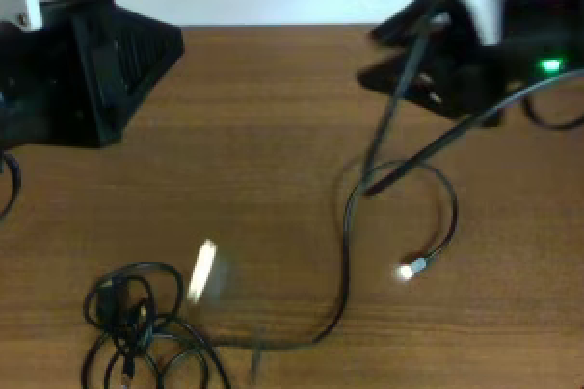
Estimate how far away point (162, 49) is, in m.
0.482
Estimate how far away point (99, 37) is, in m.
0.397
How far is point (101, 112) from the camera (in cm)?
40.4
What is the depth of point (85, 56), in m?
0.394
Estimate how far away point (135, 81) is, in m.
0.465
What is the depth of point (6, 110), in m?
0.397
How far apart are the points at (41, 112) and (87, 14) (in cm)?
5.1
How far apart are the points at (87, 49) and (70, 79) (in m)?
0.020
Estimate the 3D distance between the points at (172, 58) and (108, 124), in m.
0.095
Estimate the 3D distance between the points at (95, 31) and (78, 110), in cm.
3.8
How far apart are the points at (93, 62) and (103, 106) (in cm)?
2.0
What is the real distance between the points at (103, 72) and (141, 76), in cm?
3.9
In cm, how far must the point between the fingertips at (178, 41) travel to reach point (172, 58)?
1.5
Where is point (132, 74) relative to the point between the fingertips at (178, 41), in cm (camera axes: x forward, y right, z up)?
-1.4, -2.4, -2.2
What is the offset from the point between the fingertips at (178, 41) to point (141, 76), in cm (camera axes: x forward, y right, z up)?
-2.3, -1.8, -2.5
